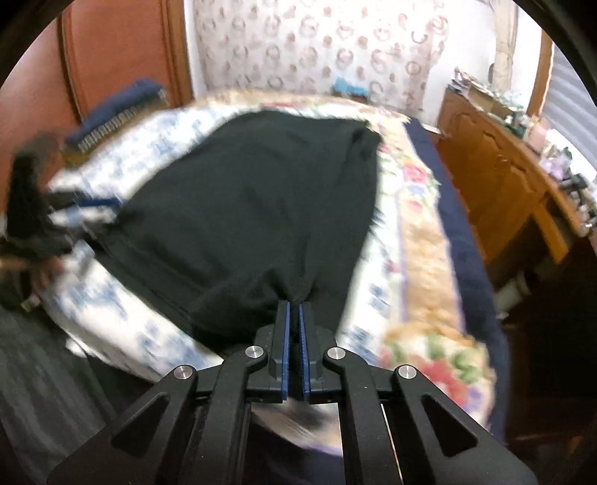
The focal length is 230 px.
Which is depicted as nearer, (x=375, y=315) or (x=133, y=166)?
(x=375, y=315)

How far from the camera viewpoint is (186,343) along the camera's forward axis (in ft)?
0.482

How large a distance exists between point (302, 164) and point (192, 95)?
8.184 feet

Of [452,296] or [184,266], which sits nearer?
[184,266]

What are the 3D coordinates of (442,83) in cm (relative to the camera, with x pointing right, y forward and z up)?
(135.0, 132.3, 147.4)

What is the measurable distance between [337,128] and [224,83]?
7.342 feet

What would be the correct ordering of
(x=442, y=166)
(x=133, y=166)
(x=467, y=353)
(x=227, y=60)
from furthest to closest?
(x=227, y=60)
(x=442, y=166)
(x=467, y=353)
(x=133, y=166)

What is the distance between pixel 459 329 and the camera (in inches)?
15.04

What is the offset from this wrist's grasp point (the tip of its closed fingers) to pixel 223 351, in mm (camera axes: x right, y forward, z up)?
(-49, 14, -35)

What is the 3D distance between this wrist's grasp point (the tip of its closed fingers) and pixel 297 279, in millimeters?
26

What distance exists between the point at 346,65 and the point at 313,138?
1950 millimetres

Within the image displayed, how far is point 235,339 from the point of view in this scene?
13.8cm

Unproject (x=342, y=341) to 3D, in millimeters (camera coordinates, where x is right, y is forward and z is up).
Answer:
(35, 149, -65)

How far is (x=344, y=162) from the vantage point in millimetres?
240

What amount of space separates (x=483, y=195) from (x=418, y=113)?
43.83 inches

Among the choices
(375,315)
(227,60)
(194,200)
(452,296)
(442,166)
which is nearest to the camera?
(375,315)

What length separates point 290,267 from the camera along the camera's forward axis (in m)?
0.155

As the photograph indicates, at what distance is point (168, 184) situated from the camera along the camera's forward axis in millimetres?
228

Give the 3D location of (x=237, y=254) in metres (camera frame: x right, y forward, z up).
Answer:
(-0.042, 0.173, -0.005)

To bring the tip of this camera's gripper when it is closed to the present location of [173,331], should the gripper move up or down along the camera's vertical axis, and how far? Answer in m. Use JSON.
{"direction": "down", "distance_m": 0.028}

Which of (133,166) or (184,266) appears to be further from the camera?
(133,166)

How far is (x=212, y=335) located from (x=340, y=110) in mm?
1335

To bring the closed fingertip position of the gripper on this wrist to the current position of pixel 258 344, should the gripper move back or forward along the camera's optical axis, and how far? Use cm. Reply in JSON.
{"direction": "back", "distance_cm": 4.6}

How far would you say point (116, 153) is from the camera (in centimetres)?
33.1

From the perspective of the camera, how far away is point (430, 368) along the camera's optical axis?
34.5 centimetres

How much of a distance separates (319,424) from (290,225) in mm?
165

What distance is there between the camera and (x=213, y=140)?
0.939 ft
